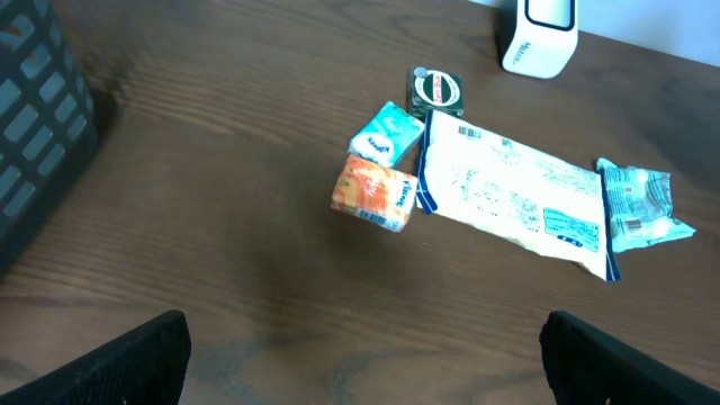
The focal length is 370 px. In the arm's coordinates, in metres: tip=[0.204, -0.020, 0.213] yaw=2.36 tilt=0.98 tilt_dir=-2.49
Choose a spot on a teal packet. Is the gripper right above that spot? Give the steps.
Teal packet: at (384, 141)
Where the gripper would land: (303, 380)
Error right in the picture ≈ 0.061 m
Error up in the picture ≈ 0.218 m
Picture right, in the arm's axes = (cos(yaw), sin(yaw)) = (cos(2.36), sin(2.36)) = (-0.710, 0.704)
Picture up, in the arm's axes = (-sin(yaw), cos(yaw)) = (-0.704, -0.710)
Move = error right × picture right + error up × picture up = 0.061 × (-0.710, 0.704) + 0.218 × (-0.704, -0.710) = (-0.197, -0.112) m
New position = tip + move = (0.204, -0.020) + (-0.197, -0.112) = (0.007, -0.132) m
Length of the move = √((-0.197)² + (-0.112)²) = 0.227 m
Lined up (within 0.02 m)? 0.227 ≥ 0.02, so no
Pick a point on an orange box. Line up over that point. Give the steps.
Orange box: at (374, 192)
Where the gripper would land: (303, 380)
Error right in the picture ≈ 0.052 m
Error up in the picture ≈ 0.160 m
Picture right, in the arm's axes = (cos(yaw), sin(yaw)) = (cos(2.36), sin(2.36)) = (-0.710, 0.704)
Picture up, in the arm's axes = (-sin(yaw), cos(yaw)) = (-0.704, -0.710)
Move = error right × picture right + error up × picture up = 0.052 × (-0.710, 0.704) + 0.160 × (-0.704, -0.710) = (-0.150, -0.077) m
New position = tip + move = (0.204, -0.020) + (-0.150, -0.077) = (0.054, -0.097) m
Length of the move = √((-0.150)² + (-0.077)²) = 0.169 m
Lined up already (within 0.02 m)? 0.169 ≥ 0.02, so no
